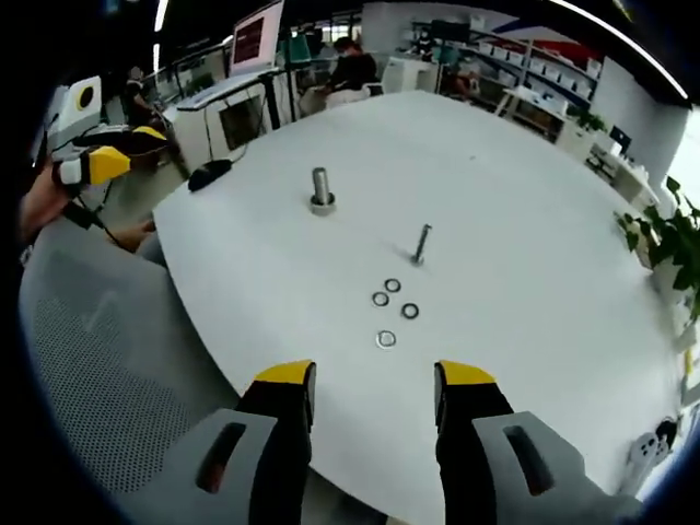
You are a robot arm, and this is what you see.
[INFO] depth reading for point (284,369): 3.7 in
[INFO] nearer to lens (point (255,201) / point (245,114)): point (255,201)
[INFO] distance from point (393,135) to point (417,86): 141.6 in
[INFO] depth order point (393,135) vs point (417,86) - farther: point (417,86)
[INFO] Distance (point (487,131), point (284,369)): 31.1 in
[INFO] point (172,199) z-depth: 14.5 in
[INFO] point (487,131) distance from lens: 22.7 in
